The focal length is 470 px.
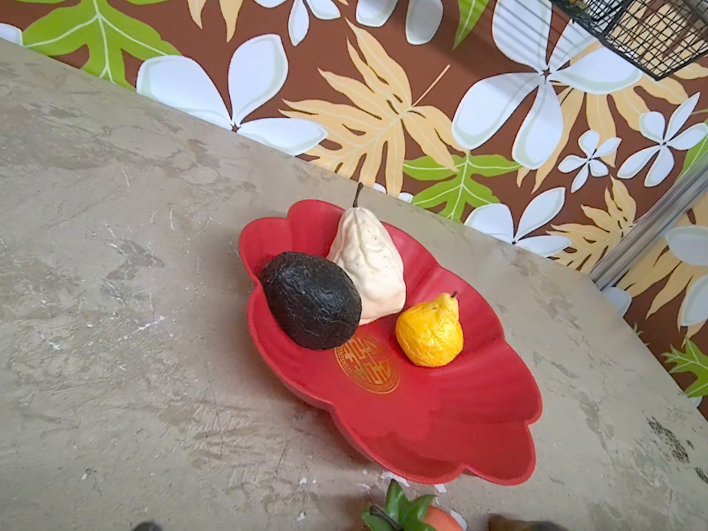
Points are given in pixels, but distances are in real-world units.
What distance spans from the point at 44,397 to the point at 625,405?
58.8 centimetres

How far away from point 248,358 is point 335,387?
65 mm

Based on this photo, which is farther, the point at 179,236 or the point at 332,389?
the point at 179,236

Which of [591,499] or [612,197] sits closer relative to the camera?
[591,499]

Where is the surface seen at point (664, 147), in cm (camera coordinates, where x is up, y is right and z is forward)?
(17.5, 49.9, 77.3)

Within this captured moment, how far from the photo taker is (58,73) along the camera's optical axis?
45.1cm

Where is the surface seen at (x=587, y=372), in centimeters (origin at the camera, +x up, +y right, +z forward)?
(-12.2, 28.2, 57.1)

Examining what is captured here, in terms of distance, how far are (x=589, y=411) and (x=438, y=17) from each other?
45.2 cm

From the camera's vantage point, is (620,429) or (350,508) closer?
(350,508)

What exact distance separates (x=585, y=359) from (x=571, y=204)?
301mm

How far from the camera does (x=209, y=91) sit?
561 millimetres

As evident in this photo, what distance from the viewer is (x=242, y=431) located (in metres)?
0.27

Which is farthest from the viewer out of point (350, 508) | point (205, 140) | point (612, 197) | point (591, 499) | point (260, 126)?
point (612, 197)

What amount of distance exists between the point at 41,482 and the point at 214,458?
3.15 inches

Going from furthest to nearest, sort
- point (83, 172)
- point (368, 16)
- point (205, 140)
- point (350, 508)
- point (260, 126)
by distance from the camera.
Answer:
1. point (260, 126)
2. point (368, 16)
3. point (205, 140)
4. point (83, 172)
5. point (350, 508)

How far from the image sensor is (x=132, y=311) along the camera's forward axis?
0.29 metres

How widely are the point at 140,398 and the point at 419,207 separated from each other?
54.6 cm

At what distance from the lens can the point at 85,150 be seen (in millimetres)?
388

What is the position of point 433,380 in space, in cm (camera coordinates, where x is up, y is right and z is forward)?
(-9.2, 6.8, 40.1)

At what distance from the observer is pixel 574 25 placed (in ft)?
2.03

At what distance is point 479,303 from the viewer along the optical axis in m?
0.45

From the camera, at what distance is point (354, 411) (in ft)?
1.07

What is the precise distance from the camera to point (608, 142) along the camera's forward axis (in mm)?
742
